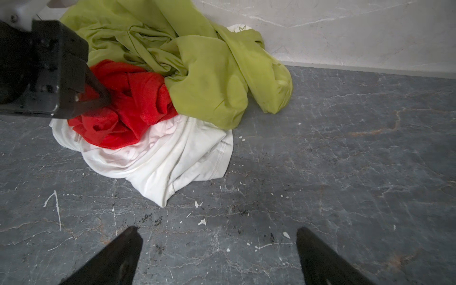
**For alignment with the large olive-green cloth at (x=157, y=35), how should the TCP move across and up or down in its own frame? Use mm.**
99 millimetres to the left, 117 millimetres up

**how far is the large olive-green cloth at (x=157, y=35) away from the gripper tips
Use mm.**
Roughly 299 millimetres

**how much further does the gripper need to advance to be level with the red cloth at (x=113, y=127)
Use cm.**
Roughly 13.7 centimetres

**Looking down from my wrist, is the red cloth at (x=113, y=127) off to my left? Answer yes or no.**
Yes

